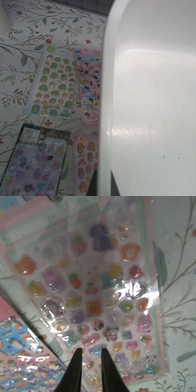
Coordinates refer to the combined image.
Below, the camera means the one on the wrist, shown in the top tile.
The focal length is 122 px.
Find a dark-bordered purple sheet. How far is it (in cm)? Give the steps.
Pixel: (33, 171)
Edge pixels: (6, 169), (59, 180)
Apparent size = √((59 - 6)² + (180 - 169)²) = 54 px
Physical size ≈ 9.0 cm
Distance from the camera = focal length · physical size / apparent size = 122 · 9.0 / 54 = 20.3 cm
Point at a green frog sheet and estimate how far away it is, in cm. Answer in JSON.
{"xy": [56, 83], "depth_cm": 29.8}
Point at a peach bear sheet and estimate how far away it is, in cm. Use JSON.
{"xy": [86, 164], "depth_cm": 24.4}
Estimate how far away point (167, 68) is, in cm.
12.3
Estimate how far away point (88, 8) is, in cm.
47.7
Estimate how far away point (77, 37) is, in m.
0.379
